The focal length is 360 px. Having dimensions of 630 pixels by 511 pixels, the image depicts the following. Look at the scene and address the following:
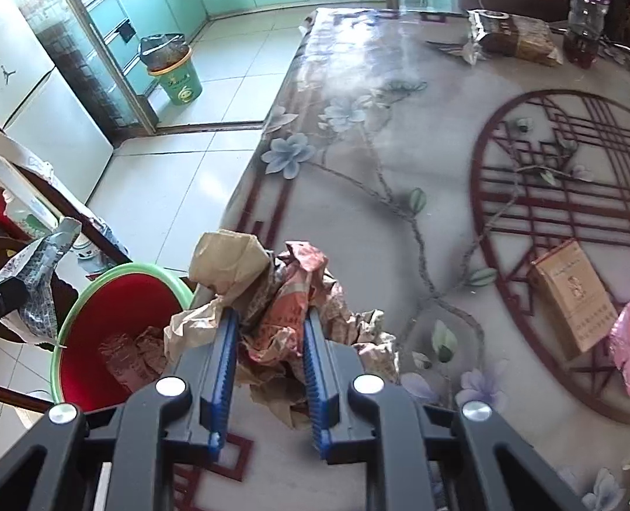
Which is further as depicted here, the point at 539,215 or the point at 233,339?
the point at 539,215

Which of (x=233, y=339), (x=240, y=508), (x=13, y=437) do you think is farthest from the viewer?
(x=13, y=437)

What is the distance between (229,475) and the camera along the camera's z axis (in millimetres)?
236

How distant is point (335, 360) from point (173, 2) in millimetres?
2667

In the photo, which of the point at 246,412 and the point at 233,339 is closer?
the point at 233,339

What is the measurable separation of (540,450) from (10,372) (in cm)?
180.0

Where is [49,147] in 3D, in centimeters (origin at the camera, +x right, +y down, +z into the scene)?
(-117.0, -46.5, 122.2)

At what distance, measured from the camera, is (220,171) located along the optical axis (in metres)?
1.447

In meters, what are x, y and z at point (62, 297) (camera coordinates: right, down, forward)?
(-0.441, 0.085, 0.518)

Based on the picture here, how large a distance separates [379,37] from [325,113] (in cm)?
20.8

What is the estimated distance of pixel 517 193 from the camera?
0.316 meters

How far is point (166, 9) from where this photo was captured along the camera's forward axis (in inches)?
71.79

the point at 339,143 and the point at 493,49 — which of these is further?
the point at 493,49

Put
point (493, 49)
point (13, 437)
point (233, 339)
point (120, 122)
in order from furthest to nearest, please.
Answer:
point (120, 122) > point (13, 437) > point (493, 49) > point (233, 339)

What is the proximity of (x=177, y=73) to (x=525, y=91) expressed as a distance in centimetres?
172.8

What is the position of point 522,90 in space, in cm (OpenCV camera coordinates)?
(28.7, -21.0, 38.6)

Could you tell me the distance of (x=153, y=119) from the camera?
1674mm

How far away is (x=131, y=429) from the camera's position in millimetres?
63

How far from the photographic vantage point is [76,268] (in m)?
1.318

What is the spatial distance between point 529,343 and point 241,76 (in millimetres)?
1970

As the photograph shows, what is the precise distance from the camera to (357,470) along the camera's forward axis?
0.747ft

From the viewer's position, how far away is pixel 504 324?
26.1 centimetres

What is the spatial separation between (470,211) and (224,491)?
0.320 meters
